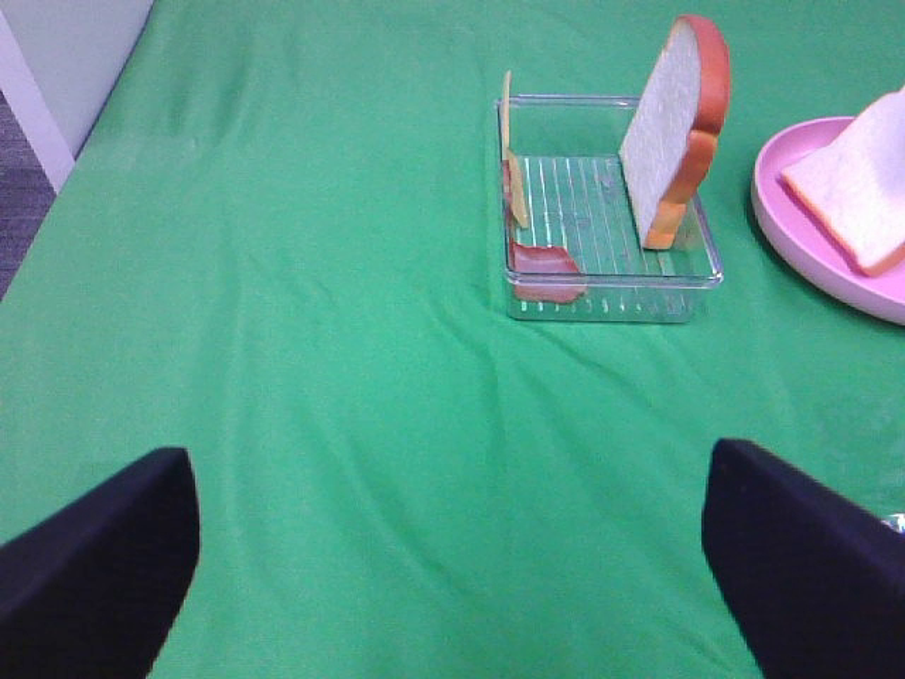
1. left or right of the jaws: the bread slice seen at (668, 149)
Hmm, right.
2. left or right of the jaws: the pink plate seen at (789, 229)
Hmm, right.
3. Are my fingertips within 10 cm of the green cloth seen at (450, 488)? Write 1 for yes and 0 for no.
0
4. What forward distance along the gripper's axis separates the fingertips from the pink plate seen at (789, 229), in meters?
Around 0.367 m forward.
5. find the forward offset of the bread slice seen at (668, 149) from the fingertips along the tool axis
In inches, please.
The bread slice seen at (668, 149): 14.5 in.
